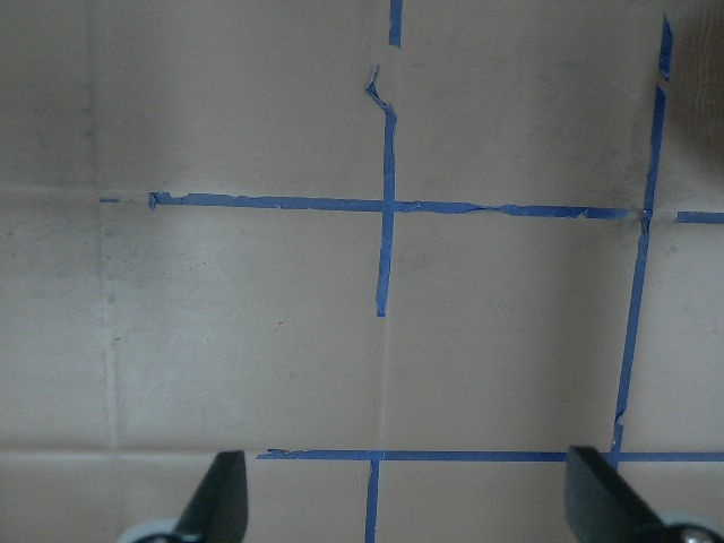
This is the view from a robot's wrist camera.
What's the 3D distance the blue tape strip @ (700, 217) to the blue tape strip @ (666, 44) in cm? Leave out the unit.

15.7

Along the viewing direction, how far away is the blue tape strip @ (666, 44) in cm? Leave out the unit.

45.2

